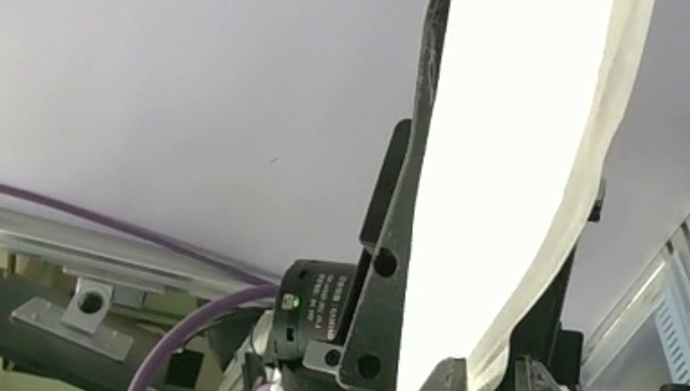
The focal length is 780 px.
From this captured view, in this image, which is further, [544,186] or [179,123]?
[179,123]

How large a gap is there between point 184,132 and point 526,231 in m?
0.670

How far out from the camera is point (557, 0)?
13.2 cm

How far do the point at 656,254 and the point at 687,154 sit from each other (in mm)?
142

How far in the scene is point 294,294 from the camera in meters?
0.354

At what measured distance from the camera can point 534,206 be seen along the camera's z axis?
13.3cm

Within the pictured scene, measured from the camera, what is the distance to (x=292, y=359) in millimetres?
349

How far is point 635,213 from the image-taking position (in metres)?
0.806

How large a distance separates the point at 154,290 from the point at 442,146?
2.401ft

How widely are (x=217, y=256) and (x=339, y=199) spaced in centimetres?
16.0

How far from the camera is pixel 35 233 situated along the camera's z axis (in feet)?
2.783

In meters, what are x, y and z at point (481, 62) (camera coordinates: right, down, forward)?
(0.030, -0.029, 0.172)

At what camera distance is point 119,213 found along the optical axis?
0.848 meters

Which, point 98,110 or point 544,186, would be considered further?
point 98,110

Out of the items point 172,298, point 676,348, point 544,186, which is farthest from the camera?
point 172,298

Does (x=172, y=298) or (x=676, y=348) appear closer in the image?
(x=676, y=348)

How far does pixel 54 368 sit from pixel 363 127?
1.290ft

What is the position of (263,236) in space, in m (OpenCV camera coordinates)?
(-0.081, 0.046, 0.855)

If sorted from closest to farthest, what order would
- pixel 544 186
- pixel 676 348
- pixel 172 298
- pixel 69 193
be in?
1. pixel 544 186
2. pixel 676 348
3. pixel 69 193
4. pixel 172 298

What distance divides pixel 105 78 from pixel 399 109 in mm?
257

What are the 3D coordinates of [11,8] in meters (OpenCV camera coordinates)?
(-0.263, -0.148, 0.713)

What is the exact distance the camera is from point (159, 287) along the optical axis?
878 mm

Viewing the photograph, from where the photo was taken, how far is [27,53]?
0.737 meters
